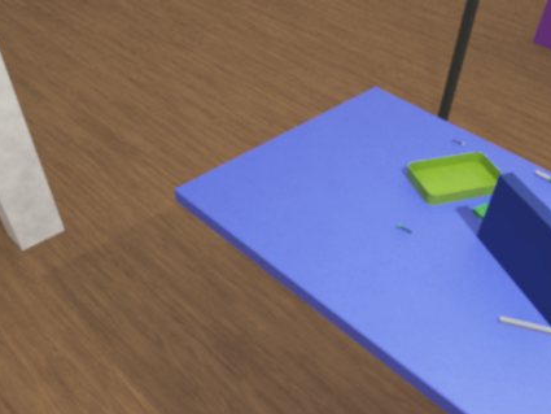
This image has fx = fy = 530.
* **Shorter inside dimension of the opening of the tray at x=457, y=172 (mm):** 102
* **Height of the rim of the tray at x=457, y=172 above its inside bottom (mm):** 23
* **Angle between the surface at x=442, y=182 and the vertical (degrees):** 90
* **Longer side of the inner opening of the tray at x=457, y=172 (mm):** 169
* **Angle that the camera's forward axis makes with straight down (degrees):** 49
